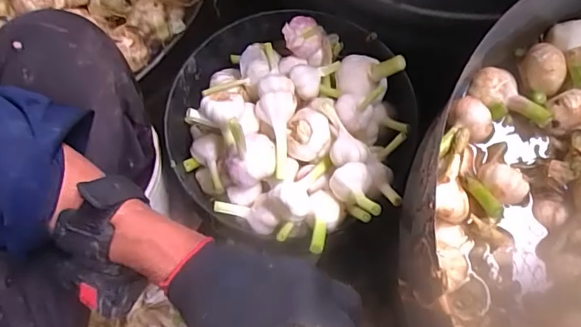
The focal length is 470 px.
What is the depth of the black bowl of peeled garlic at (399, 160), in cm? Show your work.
Edge pixels: (163, 132), (418, 132)
True span ≈ 29.6 cm
Apparent span = 418 - 163 = 255 px
Distance = focal length * true span / apparent span = 470 * 29.6 / 255 = 54.6 cm
